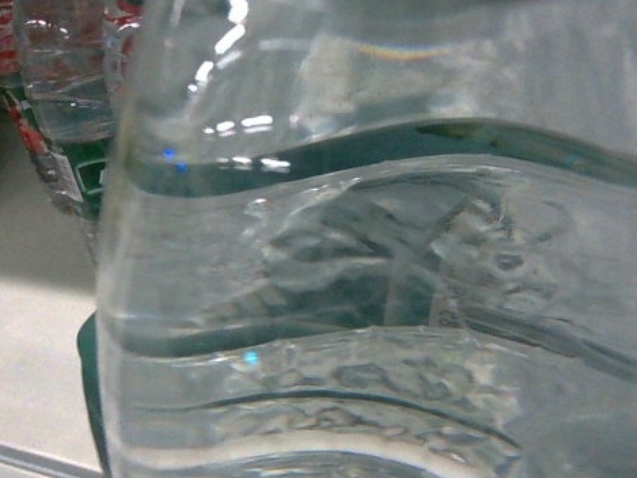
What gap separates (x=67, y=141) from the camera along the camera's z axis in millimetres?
292

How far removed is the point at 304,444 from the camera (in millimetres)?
113

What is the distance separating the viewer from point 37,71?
27.9cm

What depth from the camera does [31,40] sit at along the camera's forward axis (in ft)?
0.90

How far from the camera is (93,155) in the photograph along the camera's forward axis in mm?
294

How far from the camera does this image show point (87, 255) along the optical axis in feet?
1.30

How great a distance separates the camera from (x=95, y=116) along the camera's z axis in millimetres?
283

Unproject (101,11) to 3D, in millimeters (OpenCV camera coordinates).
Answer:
(-109, -114, 269)

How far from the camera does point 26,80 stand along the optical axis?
288mm
